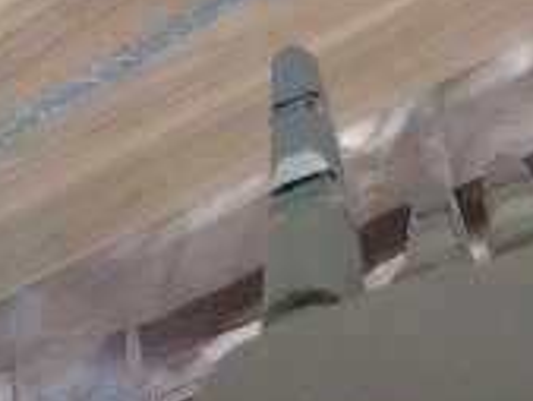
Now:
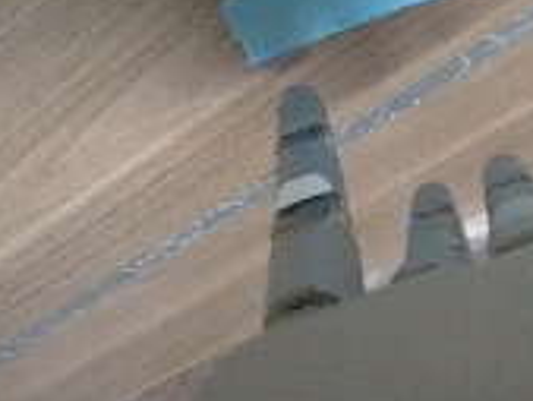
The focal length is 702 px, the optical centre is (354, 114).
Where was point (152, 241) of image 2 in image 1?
[10, 110]
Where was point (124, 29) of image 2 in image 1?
out of view
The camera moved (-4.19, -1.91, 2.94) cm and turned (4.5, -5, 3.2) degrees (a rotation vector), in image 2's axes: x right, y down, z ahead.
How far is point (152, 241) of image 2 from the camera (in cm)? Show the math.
Match in image 1: (10, 110)
Lens distortion: small, but non-square pixels can throw off triangulation
Depth by eye ≈ 31.4 cm
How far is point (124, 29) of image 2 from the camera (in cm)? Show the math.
Match in image 1: out of view, so can't triangulate
Depth by eye ≈ 17.6 cm
